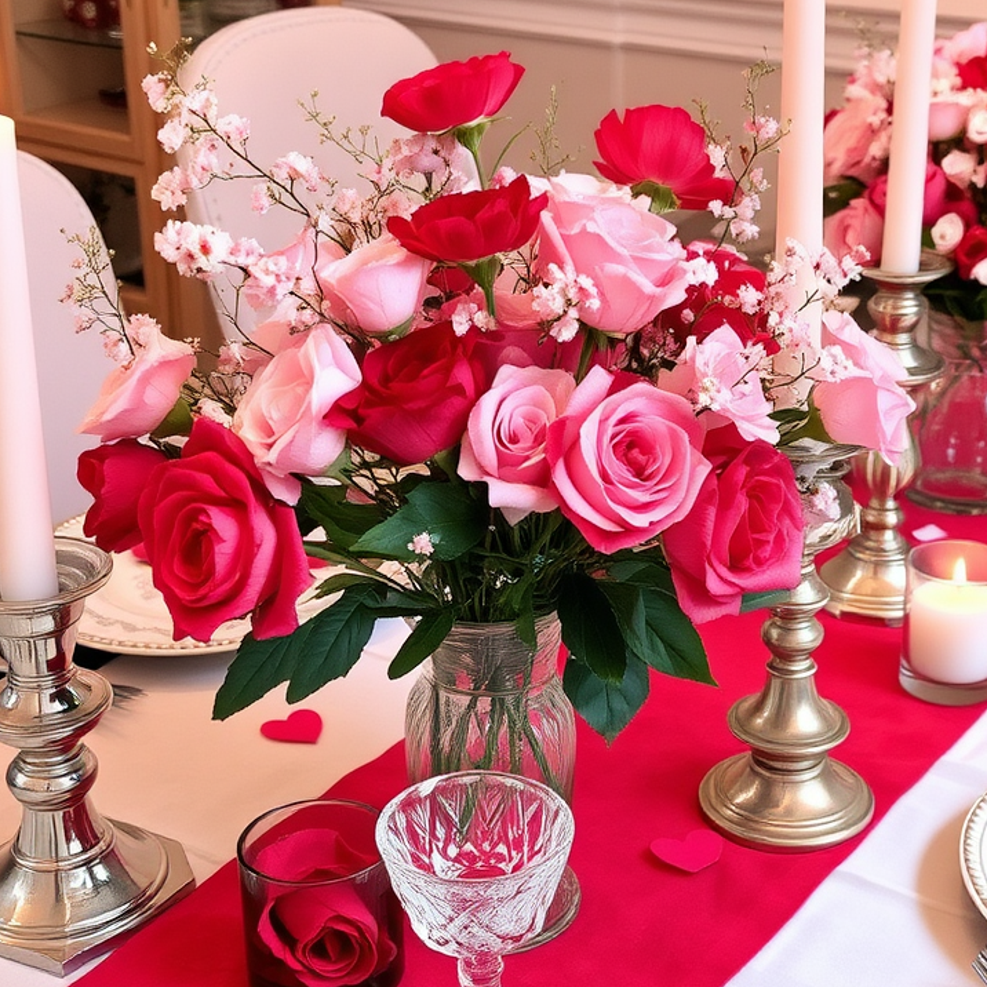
(1) how big is the silver candlestick holder at (793, 703) lengthwise
1. 17 cm
2. 34 cm
Solution: 1
(2) Would you say the crystal goblet at (474, 920) or the fine china dinner plate at (149, 614) is farther from the camera?
1. the crystal goblet
2. the fine china dinner plate
Solution: 2
(3) How distant is the fine china dinner plate at (149, 614) from the crystal goblet at (474, 920)?
1. 188 cm
2. 88 cm
3. 402 cm
4. 41 cm
Solution: 4
